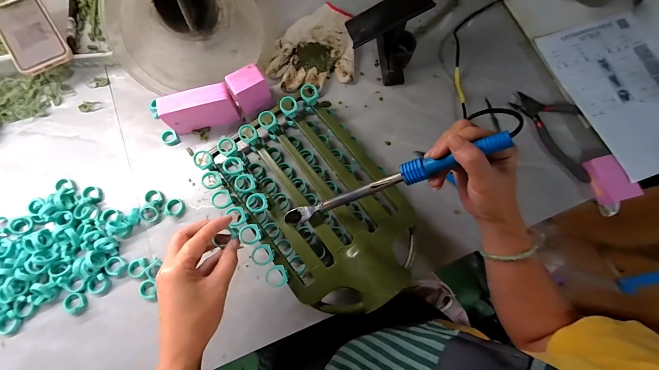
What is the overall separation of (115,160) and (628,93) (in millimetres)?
915

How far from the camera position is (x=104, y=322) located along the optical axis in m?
0.418

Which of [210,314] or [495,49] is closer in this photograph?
[210,314]

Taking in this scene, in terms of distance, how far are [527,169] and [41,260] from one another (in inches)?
31.07

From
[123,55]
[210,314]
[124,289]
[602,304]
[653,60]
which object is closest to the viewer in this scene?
[210,314]

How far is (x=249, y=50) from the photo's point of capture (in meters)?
0.483

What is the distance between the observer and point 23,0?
19.53 inches

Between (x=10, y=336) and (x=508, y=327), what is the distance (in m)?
0.700

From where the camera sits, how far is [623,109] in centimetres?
52.9

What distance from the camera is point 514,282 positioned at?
13.88 inches

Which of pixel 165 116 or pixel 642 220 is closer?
pixel 165 116

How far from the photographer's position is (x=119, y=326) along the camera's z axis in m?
0.417

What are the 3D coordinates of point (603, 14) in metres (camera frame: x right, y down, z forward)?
(0.559, -0.349, 0.586)

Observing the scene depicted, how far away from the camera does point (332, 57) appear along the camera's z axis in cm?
52.9

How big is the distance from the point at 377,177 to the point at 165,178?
0.348m

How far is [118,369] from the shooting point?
403 millimetres

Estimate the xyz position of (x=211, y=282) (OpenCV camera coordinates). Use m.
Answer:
(-0.120, 0.100, 0.294)

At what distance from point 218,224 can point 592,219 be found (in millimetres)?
791

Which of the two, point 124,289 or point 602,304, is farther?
point 602,304

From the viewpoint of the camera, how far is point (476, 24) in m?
0.573

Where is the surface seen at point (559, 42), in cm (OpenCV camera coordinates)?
(44.9, -27.9, 56.2)

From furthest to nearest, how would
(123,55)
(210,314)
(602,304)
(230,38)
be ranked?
(602,304)
(230,38)
(123,55)
(210,314)

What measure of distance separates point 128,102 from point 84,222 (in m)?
0.217
